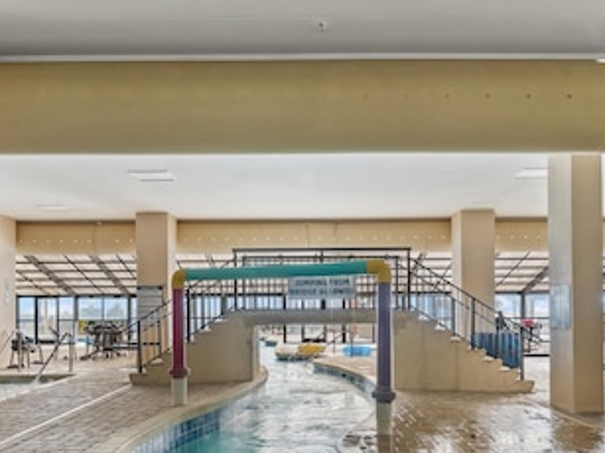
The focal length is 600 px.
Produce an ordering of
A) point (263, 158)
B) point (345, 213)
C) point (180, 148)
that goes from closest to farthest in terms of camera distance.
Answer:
point (180, 148)
point (263, 158)
point (345, 213)

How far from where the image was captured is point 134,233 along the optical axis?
1296 centimetres

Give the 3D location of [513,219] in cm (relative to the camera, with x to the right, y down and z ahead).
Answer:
(441, -10, 1258)

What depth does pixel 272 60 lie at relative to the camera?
4492mm

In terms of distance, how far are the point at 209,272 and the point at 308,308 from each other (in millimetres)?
2375

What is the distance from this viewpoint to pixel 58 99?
4367 mm

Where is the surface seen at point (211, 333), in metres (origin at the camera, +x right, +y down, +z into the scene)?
(-1.43, 1.72, 9.30)

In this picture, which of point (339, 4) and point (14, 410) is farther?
point (14, 410)

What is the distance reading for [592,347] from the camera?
254 inches

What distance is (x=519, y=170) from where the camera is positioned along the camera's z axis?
26.8 feet

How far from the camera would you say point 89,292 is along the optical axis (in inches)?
832

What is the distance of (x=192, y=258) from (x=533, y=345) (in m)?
10.6

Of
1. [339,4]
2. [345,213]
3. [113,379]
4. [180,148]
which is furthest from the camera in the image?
[345,213]

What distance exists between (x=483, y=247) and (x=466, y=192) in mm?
2227

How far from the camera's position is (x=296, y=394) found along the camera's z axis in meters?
9.63

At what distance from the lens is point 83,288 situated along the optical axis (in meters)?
20.7

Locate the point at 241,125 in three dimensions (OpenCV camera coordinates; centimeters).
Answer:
(-44, -71, 440)

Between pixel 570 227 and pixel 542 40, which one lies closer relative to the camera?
pixel 542 40

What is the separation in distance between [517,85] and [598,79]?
58 cm

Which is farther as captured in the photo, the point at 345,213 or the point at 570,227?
the point at 345,213

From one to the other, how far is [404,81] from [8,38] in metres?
2.73

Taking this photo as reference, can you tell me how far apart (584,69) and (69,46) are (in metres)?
3.65

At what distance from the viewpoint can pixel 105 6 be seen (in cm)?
379
